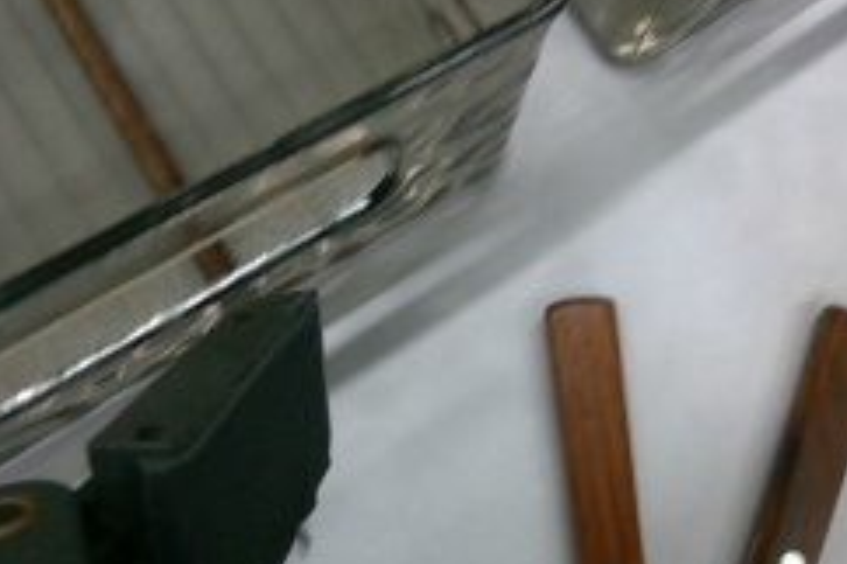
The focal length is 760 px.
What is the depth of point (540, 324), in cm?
17.9
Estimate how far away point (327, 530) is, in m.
0.16
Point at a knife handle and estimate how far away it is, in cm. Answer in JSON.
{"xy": [831, 408], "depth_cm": 17.6}
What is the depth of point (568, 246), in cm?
18.3
